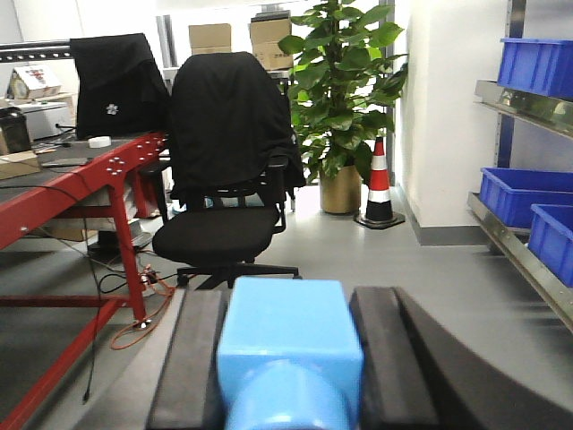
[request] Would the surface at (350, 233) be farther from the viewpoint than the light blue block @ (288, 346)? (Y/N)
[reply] Y
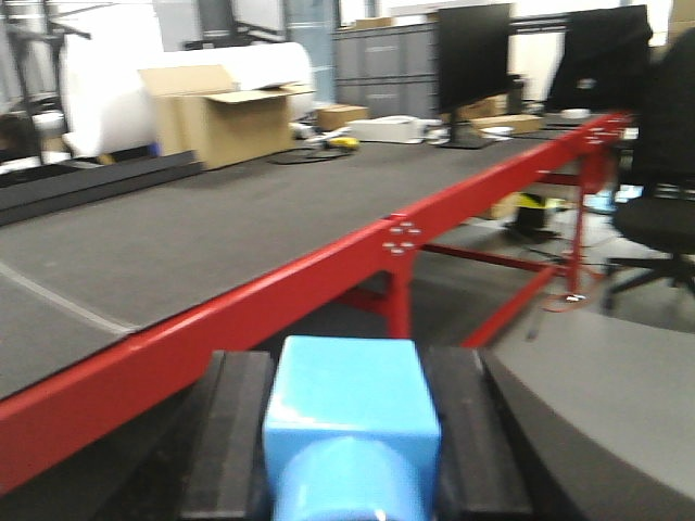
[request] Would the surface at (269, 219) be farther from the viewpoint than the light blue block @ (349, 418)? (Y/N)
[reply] Y
